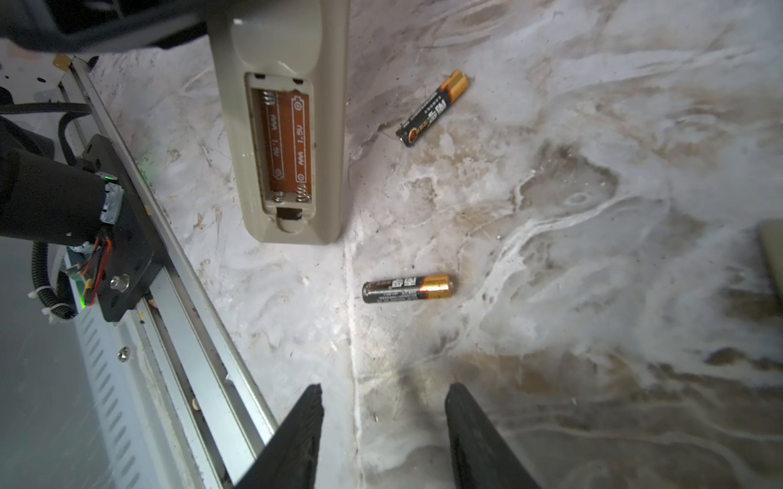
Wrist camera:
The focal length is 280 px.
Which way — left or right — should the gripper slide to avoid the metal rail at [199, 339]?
right
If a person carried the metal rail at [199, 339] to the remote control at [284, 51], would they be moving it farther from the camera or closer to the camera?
closer
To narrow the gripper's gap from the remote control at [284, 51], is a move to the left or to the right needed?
left
